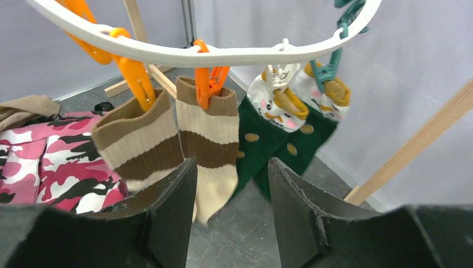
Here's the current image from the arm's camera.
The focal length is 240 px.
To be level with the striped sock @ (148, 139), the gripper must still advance 4.7 centimeters.
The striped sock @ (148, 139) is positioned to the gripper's left.
